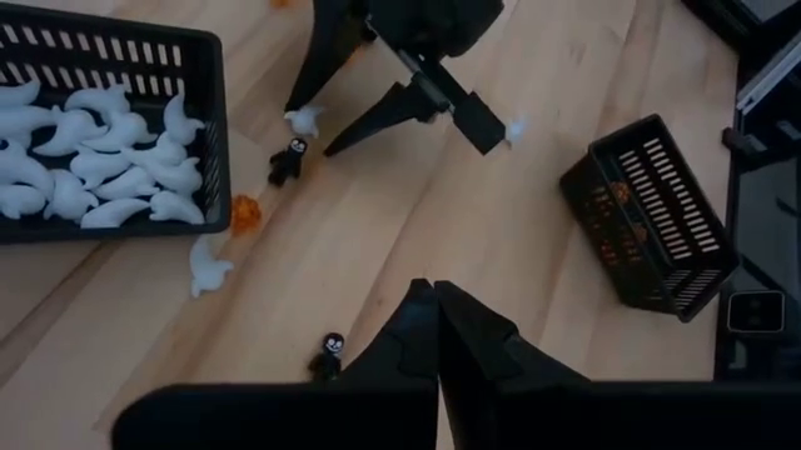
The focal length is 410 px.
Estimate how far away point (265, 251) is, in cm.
25.1
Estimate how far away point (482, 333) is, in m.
0.07
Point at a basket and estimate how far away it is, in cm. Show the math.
Location: (638, 201)
Opposite edges: (597, 255), (703, 198)
Apparent size = sqrt((703 - 597)**2 + (255 - 198)**2) = 120 px
Real size ~ 11.2 cm
Distance = focal length * real size / apparent size = 410 * 11.2 / 120 = 38.3 cm
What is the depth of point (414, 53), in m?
0.25
